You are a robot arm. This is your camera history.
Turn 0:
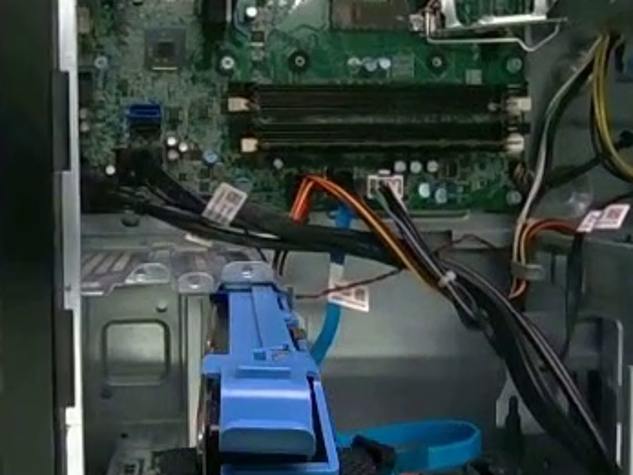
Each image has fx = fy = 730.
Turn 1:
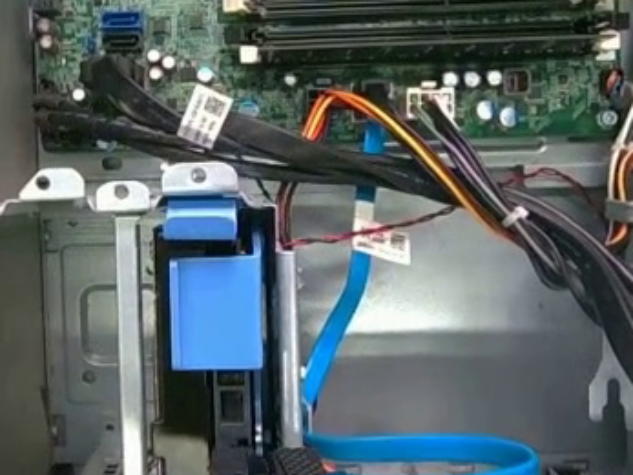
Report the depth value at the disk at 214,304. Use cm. Maybe 16.6 centimetres.
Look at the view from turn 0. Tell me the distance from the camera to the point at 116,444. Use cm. Estimated at 39.3 centimetres.
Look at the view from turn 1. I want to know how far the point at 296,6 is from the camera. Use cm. 29.3 centimetres from the camera.
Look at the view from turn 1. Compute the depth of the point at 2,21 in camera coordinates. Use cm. It's about 24.4 centimetres away.
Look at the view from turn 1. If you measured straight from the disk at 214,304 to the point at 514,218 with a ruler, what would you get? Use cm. roughly 12.9 centimetres
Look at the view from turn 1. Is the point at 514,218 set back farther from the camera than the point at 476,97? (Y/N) N.
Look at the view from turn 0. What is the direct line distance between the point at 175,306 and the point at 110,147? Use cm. Around 9.4 centimetres.
